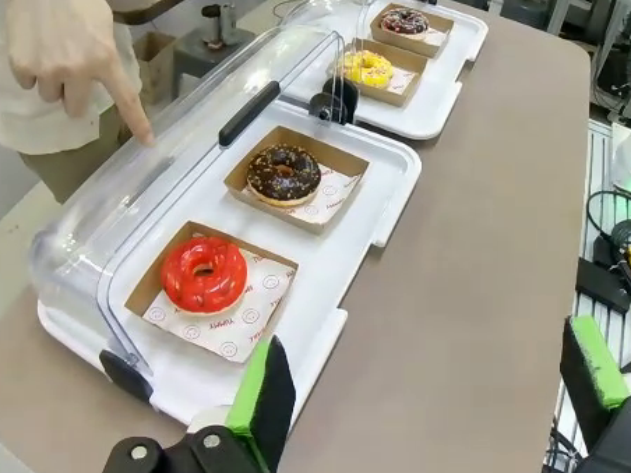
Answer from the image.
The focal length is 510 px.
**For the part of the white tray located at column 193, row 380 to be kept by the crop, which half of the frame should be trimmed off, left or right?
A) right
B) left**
A

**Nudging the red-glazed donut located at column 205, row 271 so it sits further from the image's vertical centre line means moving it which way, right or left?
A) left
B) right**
A

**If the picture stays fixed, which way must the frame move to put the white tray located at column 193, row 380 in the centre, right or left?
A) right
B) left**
B

